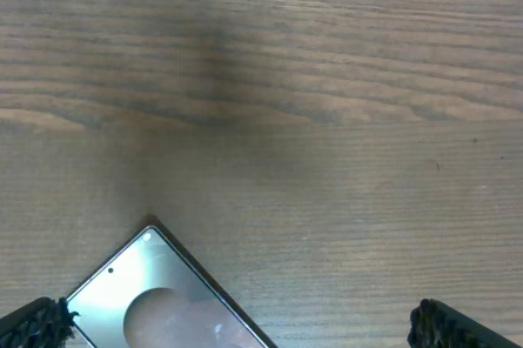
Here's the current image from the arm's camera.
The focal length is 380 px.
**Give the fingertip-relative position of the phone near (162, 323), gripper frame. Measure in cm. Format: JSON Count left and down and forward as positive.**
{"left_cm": 4.9, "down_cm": 11.2, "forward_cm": 10.8}

